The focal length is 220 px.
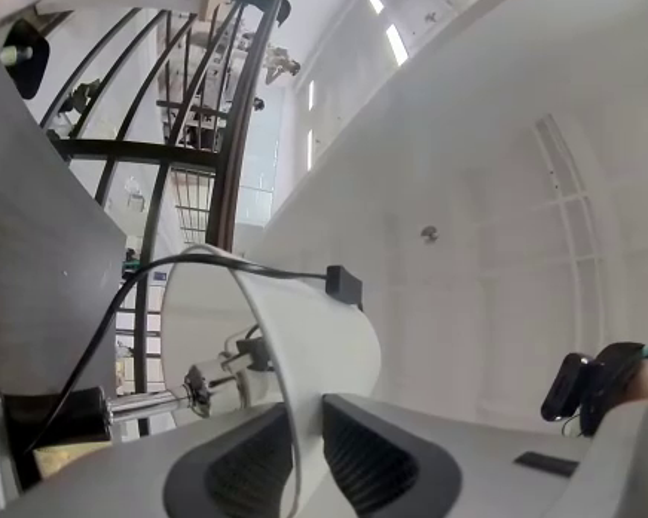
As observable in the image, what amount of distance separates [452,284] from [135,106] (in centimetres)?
312.9

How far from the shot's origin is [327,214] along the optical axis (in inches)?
152.95

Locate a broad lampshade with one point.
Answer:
[308, 339]

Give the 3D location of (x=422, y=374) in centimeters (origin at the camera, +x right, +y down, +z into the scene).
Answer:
(136.0, 150.3, 266.7)

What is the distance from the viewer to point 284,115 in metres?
5.551

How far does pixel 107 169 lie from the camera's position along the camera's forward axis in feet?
1.621

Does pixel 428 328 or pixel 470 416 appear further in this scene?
pixel 428 328

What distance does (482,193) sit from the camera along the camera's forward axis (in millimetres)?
2356

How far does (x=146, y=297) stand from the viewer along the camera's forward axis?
47.9 cm

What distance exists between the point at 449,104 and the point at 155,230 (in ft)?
8.565

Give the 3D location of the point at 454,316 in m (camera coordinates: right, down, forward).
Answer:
(1.582, 0.656, 2.497)

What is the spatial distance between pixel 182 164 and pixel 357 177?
8.866ft

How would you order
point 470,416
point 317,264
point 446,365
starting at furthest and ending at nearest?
1. point 317,264
2. point 446,365
3. point 470,416

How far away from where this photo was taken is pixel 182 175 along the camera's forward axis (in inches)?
120.63

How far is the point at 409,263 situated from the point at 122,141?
3322 millimetres

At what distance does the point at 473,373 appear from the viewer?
2.092 metres

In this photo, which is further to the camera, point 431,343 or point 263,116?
point 263,116

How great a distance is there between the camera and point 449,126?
2.117 meters
